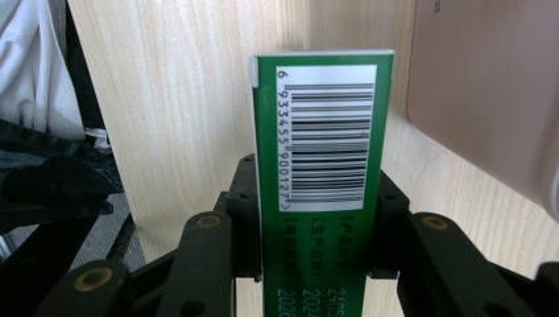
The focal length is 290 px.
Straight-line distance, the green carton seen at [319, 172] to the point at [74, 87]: twenty-eight centimetres.
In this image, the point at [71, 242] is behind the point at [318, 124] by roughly twenty-nine centimetres.
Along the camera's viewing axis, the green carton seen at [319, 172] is seven centimetres out.
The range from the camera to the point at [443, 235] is seven centimetres.
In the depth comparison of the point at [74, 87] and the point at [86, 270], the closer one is the point at [86, 270].
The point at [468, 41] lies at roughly thirteen centimetres from the camera.
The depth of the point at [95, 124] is twenty-eight centimetres.
